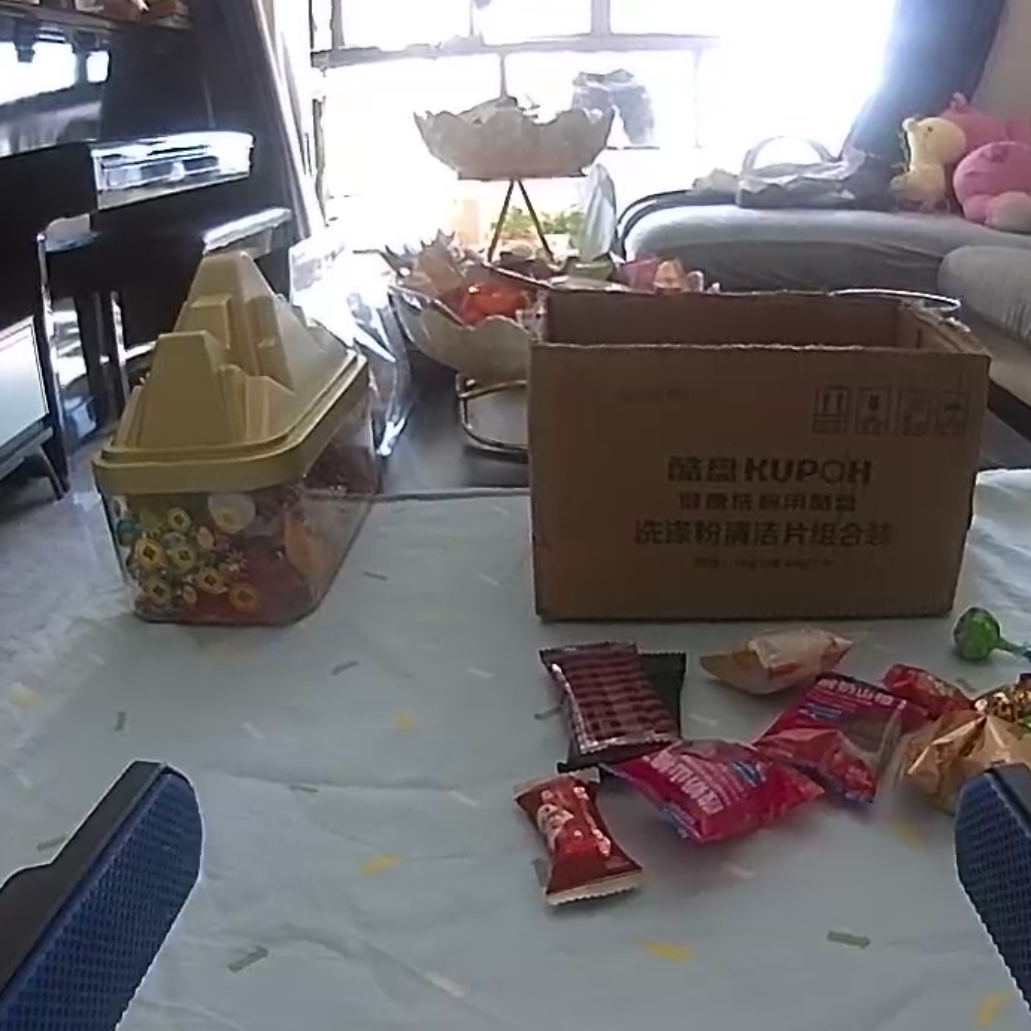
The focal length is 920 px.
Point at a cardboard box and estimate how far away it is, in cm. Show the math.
Location: (724, 454)
Endpoints: (531, 455), (978, 455)
Size in the image = 978 − 531 = 447 px
True size ≈ 22.6 cm
Distance = focal length × true size ÷ size in the image = 920 × 22.6 ÷ 447 = 46.5 cm
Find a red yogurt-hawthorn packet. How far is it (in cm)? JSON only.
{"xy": [716, 790], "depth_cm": 31.8}
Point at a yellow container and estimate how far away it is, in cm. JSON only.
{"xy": [234, 473], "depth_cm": 44.3}
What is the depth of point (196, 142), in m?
2.051
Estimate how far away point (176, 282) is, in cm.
207.9
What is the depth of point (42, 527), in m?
1.595
